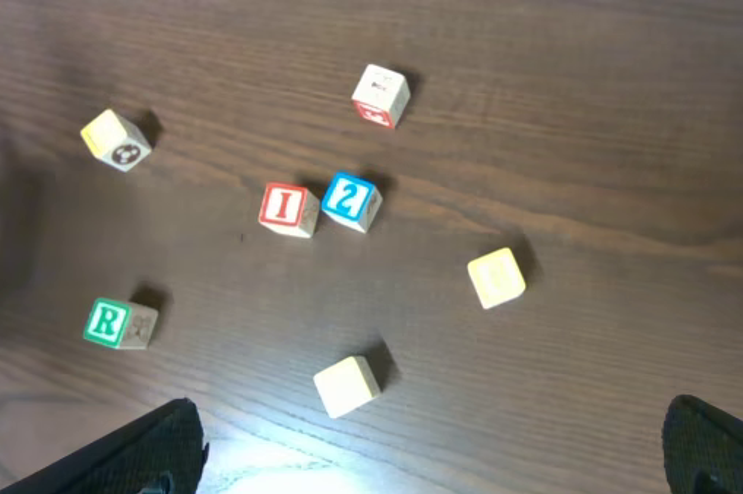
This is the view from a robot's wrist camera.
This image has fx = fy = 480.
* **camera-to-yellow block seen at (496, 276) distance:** 30.5 centimeters
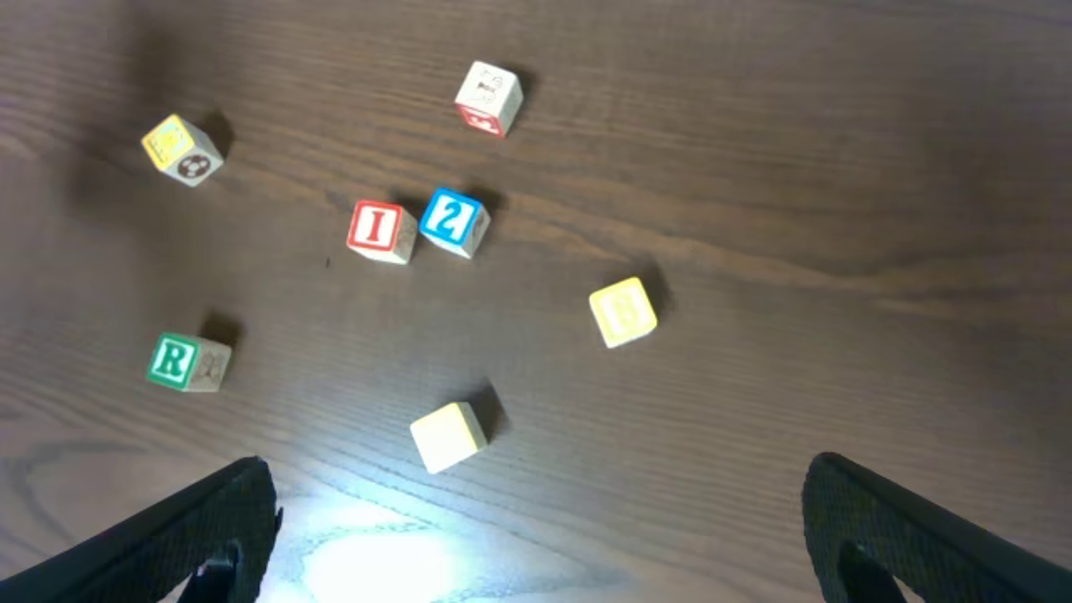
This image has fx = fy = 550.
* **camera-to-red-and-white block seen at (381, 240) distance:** 32.5 centimeters
